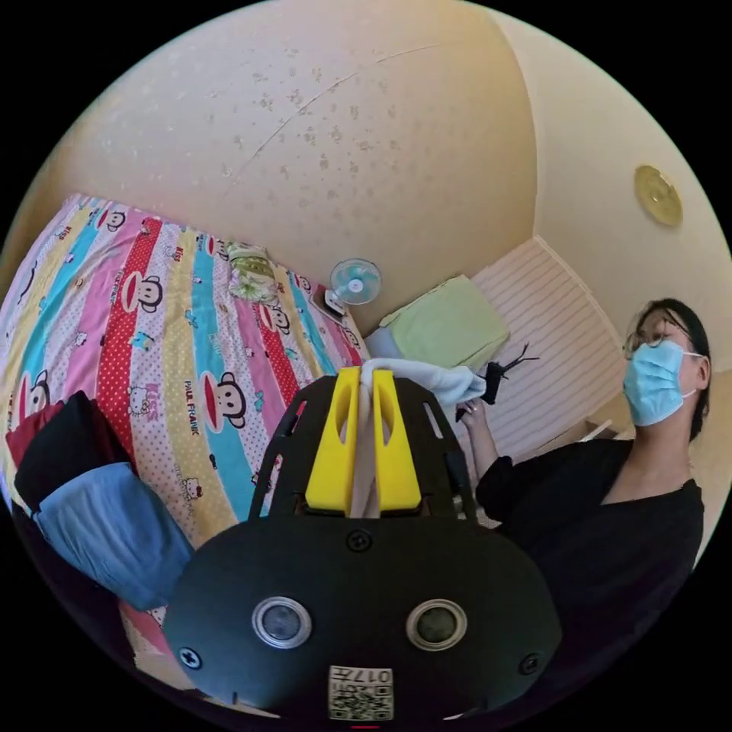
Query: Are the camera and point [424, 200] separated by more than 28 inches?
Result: yep
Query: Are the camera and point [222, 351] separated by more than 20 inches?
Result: yep
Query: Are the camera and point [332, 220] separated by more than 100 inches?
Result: nope
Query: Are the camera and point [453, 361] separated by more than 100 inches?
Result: nope
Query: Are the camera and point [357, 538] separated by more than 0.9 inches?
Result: yep
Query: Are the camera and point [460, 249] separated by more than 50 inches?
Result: yep
